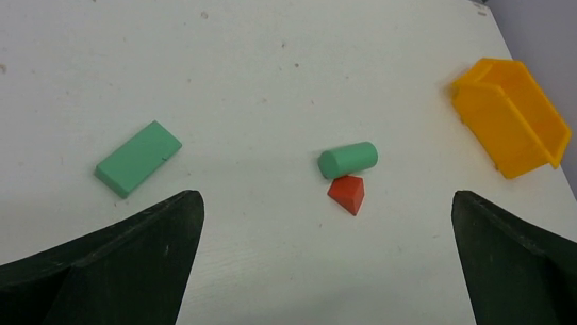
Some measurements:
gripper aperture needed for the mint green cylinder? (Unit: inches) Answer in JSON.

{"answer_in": 1.1}

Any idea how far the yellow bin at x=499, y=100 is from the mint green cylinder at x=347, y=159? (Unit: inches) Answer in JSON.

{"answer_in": 11.2}

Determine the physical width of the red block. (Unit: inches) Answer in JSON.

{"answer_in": 1.3}

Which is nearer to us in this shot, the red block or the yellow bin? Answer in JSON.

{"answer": "red block"}

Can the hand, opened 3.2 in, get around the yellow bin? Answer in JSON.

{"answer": false}

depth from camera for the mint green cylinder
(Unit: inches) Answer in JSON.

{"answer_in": 16.4}

